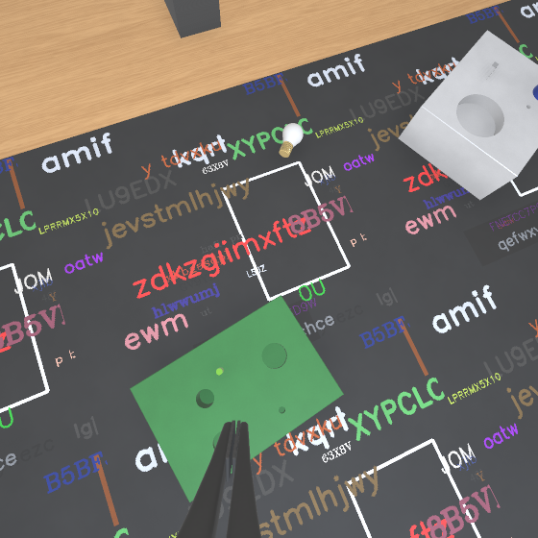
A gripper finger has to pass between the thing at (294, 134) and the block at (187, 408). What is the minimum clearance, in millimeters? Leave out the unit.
154
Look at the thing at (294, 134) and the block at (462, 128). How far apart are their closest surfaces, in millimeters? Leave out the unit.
110
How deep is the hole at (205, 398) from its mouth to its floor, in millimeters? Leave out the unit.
21
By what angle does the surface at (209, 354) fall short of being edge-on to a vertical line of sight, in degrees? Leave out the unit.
90
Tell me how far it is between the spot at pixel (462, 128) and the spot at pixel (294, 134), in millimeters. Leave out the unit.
162
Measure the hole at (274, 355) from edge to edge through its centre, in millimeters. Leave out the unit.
20
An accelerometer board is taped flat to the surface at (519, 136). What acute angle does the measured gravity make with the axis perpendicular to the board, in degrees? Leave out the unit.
0
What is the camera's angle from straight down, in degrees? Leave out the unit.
13
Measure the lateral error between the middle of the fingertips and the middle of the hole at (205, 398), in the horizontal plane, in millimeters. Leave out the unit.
30
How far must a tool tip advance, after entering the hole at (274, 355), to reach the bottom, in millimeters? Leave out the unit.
6
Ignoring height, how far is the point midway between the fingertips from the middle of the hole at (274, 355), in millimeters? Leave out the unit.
32
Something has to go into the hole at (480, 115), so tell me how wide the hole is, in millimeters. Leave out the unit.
48
